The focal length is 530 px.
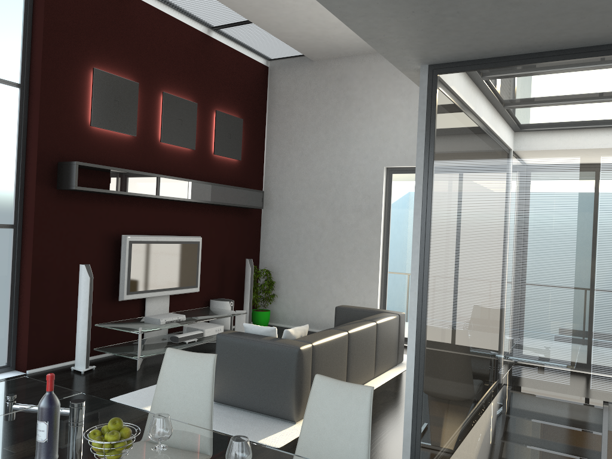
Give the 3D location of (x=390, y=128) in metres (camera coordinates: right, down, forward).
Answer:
(1.30, -1.56, 8.17)

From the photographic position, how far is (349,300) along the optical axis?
8.44 meters

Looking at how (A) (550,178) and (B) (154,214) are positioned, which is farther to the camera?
(B) (154,214)

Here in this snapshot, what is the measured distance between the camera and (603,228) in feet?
9.06

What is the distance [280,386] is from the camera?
4.54 metres

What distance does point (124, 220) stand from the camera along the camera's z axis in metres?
6.67

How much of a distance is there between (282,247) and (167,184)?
2761 millimetres

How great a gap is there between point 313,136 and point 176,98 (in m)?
2.46

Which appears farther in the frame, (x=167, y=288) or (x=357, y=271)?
(x=357, y=271)

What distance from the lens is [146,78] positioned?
6905mm

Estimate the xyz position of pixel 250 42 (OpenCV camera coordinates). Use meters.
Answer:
(-0.88, -2.99, 8.48)

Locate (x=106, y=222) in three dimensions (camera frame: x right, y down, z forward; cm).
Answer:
(-242, -8, 644)

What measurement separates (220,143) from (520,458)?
6.37 m

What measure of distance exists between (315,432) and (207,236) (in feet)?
19.3

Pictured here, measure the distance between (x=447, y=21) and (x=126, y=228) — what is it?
5.18 meters

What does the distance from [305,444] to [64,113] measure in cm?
491

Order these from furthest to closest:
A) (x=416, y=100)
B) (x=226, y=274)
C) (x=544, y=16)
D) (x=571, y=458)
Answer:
(x=226, y=274), (x=416, y=100), (x=571, y=458), (x=544, y=16)

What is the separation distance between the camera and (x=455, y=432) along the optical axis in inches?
122

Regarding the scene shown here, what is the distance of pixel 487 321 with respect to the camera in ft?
9.96

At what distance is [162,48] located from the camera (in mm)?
7129

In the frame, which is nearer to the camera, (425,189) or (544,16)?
(544,16)

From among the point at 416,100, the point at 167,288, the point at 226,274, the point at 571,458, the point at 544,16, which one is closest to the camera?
the point at 544,16

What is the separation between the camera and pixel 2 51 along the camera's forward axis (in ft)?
18.0
